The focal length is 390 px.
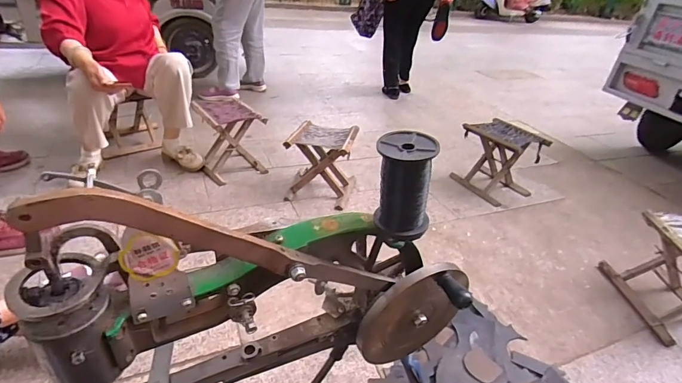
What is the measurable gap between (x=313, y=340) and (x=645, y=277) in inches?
51.42

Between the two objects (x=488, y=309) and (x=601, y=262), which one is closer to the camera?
(x=488, y=309)

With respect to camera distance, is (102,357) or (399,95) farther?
(399,95)

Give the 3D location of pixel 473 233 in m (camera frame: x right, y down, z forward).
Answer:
(0.475, 0.151, 1.419)

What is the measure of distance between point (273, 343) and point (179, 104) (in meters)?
1.32

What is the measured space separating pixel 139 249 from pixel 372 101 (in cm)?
244.4

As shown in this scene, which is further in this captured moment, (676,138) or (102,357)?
(676,138)

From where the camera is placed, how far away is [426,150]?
368 mm

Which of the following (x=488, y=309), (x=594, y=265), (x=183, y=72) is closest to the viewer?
(x=488, y=309)

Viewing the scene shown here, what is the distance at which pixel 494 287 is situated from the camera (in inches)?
47.18

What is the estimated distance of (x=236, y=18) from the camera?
219.6 cm

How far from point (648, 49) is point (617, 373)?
1.51 meters

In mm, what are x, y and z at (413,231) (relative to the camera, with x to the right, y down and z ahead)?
(74, 41, 405)

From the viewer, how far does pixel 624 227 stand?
1.42 metres

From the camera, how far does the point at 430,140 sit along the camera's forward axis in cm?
38.2

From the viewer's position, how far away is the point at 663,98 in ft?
5.56

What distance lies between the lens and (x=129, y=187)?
150.3cm

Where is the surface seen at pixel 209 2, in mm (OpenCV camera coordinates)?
(-836, -1205, 2517)

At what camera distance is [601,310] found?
115.1 centimetres

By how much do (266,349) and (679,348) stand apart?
117.1 cm

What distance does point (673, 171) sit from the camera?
6.281 ft

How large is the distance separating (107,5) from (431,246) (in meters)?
1.47

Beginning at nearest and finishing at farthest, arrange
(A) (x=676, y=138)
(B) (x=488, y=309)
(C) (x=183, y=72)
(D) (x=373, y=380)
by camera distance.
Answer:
(D) (x=373, y=380) < (B) (x=488, y=309) < (C) (x=183, y=72) < (A) (x=676, y=138)
